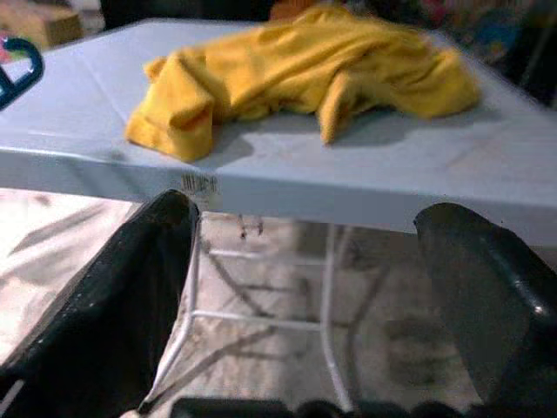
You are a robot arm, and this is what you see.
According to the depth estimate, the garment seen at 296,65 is 33 cm from the camera.
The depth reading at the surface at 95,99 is 41 cm.
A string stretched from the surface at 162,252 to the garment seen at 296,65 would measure 30 cm.
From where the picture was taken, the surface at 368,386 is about 86 cm away.
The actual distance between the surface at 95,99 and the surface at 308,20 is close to 27 cm.
